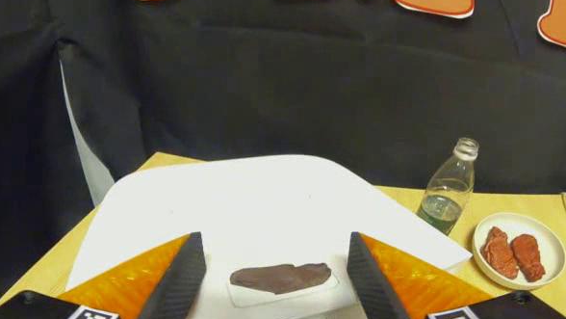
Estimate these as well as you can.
Of point column 153, row 288 and point column 72, row 183, the one sitting further away is point column 72, row 183.
Point column 508, row 91 sits 46 cm from the camera.
Point column 345, row 71 lies at a distance from point column 72, row 183 of about 90 cm.
Between point column 496, row 21 and point column 411, row 122, the one closer to the camera is point column 496, row 21.
